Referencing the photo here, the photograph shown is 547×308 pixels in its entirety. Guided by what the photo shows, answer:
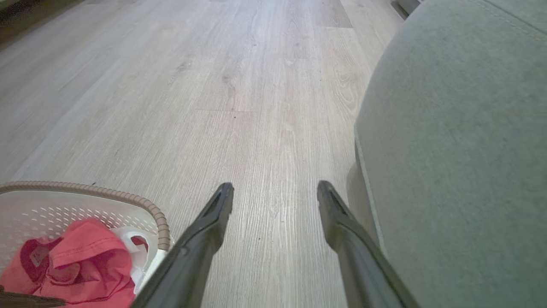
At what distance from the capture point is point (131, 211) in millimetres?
276

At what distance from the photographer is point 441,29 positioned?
0.207 meters

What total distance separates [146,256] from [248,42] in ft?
2.795

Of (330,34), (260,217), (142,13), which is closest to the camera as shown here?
(260,217)

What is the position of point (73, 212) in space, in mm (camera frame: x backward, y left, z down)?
(-306, 294, 85)

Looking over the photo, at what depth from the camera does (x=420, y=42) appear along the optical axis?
0.232 meters

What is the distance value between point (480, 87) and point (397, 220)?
0.483 feet

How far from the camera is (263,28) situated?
0.972 meters

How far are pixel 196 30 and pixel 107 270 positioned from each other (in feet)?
3.251

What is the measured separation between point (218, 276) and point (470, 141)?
1.231 feet

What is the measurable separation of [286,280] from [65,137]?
0.656 meters

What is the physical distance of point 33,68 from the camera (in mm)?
768

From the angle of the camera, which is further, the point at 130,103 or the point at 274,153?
the point at 130,103

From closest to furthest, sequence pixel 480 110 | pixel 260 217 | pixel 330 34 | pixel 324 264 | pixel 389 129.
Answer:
pixel 480 110
pixel 389 129
pixel 324 264
pixel 260 217
pixel 330 34

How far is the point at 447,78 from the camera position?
184 millimetres

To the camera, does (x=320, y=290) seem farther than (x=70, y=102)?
No

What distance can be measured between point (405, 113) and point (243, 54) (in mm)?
725

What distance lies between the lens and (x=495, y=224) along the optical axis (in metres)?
0.130

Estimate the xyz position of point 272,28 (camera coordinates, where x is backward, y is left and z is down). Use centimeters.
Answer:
(-97.9, 0.5, -58.5)

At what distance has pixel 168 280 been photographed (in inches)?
2.61

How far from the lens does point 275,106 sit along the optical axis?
627 millimetres

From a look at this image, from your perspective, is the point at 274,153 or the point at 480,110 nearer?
the point at 480,110

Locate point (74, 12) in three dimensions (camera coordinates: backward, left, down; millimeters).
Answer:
(-1125, 1104, -790)
